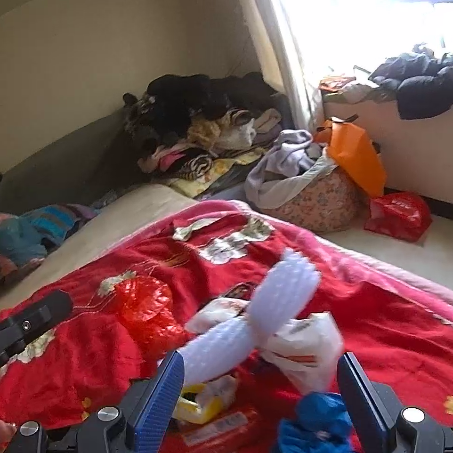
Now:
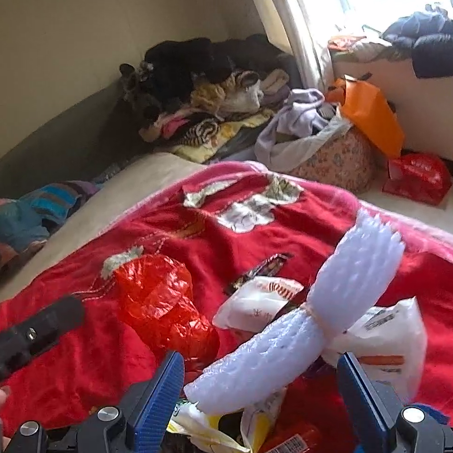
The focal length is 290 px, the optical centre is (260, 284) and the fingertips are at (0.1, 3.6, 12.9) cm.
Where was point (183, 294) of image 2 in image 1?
[164, 306]
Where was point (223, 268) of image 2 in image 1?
[200, 292]
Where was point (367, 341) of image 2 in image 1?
[292, 343]
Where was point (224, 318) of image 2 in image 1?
[192, 325]
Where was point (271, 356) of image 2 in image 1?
[215, 343]
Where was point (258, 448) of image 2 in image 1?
[210, 417]
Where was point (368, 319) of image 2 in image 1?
[292, 327]
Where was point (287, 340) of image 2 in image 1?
[227, 334]
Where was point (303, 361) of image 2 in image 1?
[239, 353]
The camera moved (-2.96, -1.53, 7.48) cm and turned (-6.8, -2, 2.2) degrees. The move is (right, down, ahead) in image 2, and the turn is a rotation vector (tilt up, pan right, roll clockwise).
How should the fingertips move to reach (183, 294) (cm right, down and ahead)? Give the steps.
Same point in image 1: (164, 306)
Lens distortion: small
Corrected for the turn = (164, 306) rotated by (6.8, 2, -2.2) degrees = (176, 275)
Parallax in y = 275 - 294 = -19 px
Pixels from centre = 275 - 284 = -9 px
Depth = (focal length × move down - pixels from centre × move ahead) / parallax = (290 × (-1.53) - (-9) × 7.48) / (-19) = (-443.7 - (-67.32)) / (-19) = -376.38 / (-19) = 19.8 cm
Right of the camera = (x - centre x) × depth / focal length = (183 - 260) × 19.8 / 290 = -5.3 cm
Down from the camera = (y - centre y) × depth / focal length = (294 - 284) × 19.8 / 290 = 0.7 cm
From the fingertips = (right, down, depth) - fingertips = (-5.3, 0.7, 19.8) - (0.1, 3.6, 12.9) = (-5.4, -2.9, 6.9) cm
Between the fingers? no
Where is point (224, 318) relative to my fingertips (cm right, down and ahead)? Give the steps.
Same point in image 1: (192, 325)
Lens distortion: too large to triangulate
Depth by eye ≈ 21.1 cm
Right of the camera = (x - centre x) × depth / focal length = (224 - 260) × 21.1 / 290 = -2.6 cm
Down from the camera = (y - centre y) × depth / focal length = (318 - 284) × 21.1 / 290 = 2.5 cm
From the fingertips = (right, down, depth) - fingertips = (-2.6, 2.5, 21.1) - (0.1, 3.6, 12.9) = (-2.7, -1.1, 8.2) cm
Between the fingers? no
